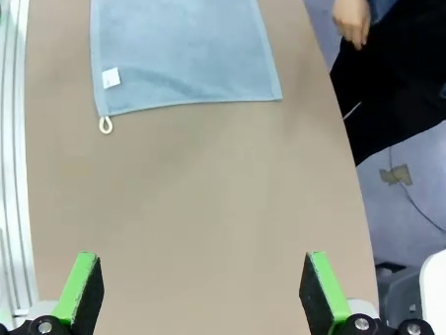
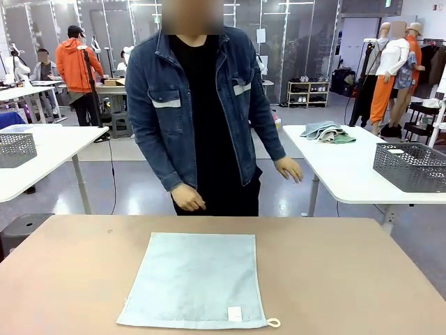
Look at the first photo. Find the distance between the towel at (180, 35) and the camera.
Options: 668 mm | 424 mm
668 mm
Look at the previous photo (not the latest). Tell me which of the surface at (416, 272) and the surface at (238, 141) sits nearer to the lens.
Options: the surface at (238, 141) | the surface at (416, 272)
the surface at (238, 141)
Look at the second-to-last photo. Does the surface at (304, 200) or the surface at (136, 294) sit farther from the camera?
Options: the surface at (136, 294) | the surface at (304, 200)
the surface at (304, 200)
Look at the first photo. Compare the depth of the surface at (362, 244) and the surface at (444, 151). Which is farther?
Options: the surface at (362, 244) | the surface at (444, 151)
the surface at (444, 151)
